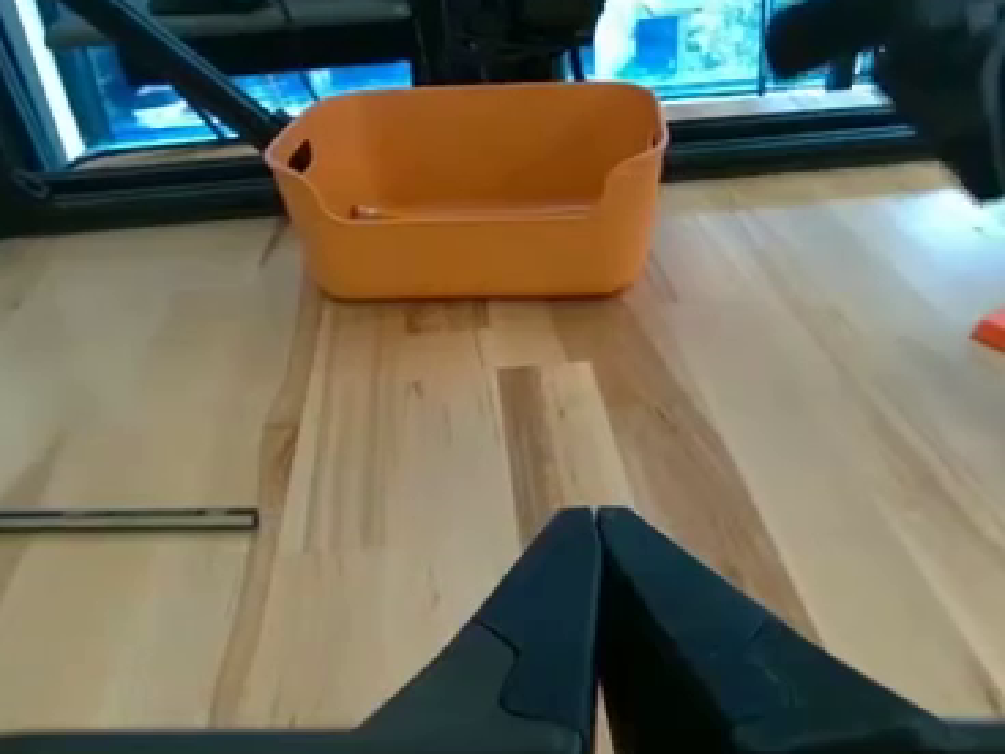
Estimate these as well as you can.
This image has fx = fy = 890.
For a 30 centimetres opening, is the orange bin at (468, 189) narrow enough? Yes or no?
yes
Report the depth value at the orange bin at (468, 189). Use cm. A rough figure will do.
57
